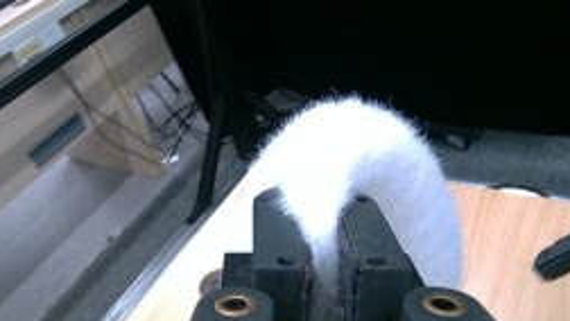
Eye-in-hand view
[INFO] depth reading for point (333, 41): 1.60 meters
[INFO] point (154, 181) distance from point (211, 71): 0.54 meters
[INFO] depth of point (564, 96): 1.35 meters
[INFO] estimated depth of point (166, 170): 1.87 meters
